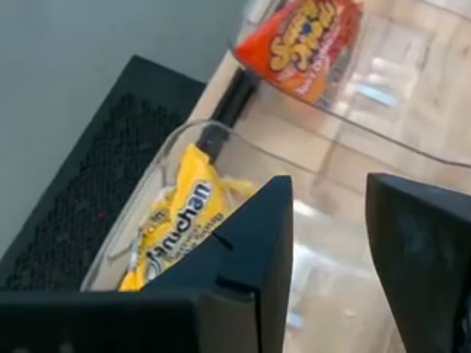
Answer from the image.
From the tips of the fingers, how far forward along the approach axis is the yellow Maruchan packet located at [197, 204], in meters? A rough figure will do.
0.21 m.
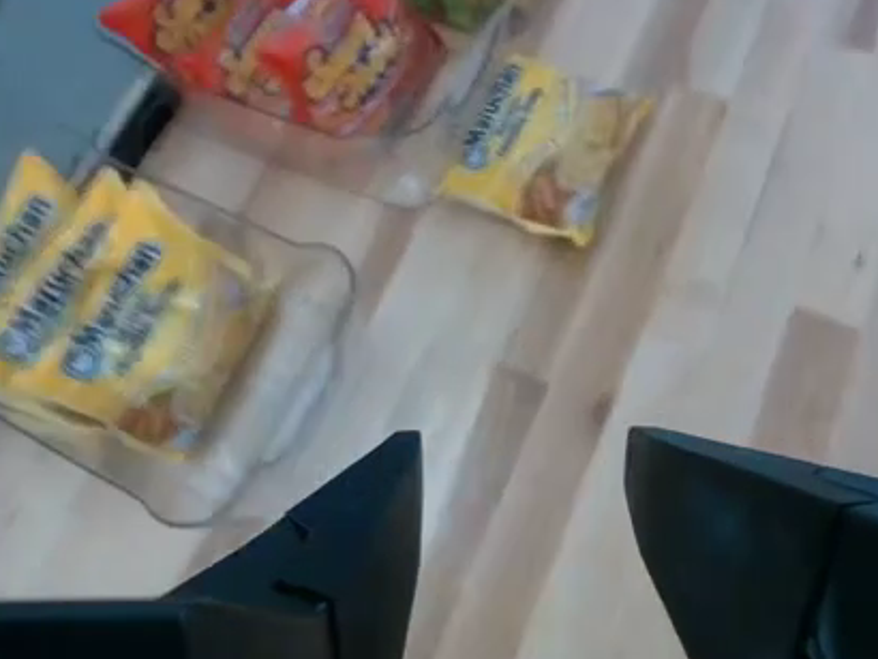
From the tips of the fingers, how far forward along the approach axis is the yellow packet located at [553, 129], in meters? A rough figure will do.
0.40 m.
